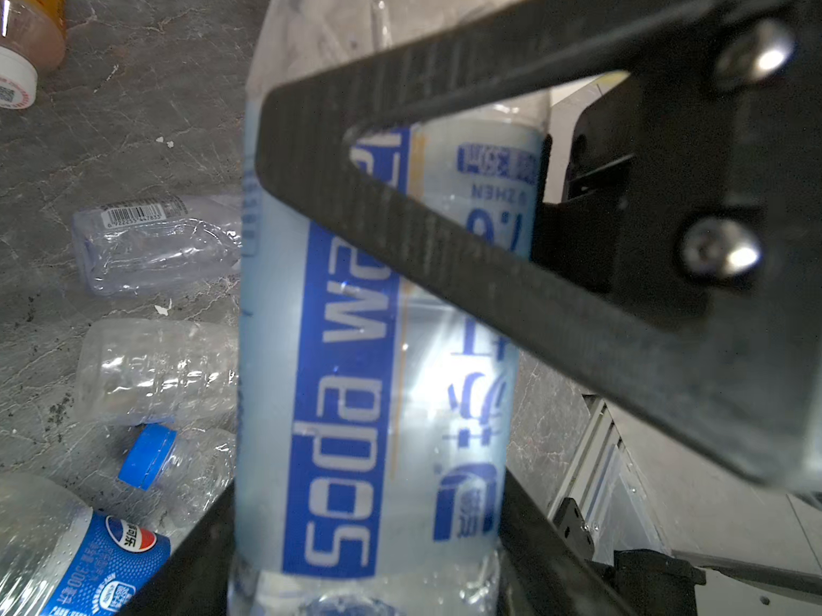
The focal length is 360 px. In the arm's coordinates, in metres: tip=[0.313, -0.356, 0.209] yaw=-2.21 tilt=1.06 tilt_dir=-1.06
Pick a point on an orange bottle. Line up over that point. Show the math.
Orange bottle: at (0, 12)
Going straight down, the gripper lands at: (370, 485)
Error right in the image ≈ -0.159 m
Error up in the image ≈ 0.219 m
Image right, in the arm's axes = (cos(yaw), sin(yaw)) = (cos(-2.21), sin(-2.21)) = (-0.597, -0.803)
Image up, in the arm's axes = (-sin(yaw), cos(yaw)) = (0.803, -0.597)
Move = error right × image right + error up × image up = -0.159 × (-0.597, -0.803) + 0.219 × (0.803, -0.597) = (0.271, -0.003) m
Target = tip + move = (0.313, -0.356) + (0.271, -0.003) = (0.584, -0.359) m
Length of the move = √(0.271² + (-0.003)²) = 0.271 m
Lined up to begin with (within 0.02 m)? 0.271 ≥ 0.02, so no
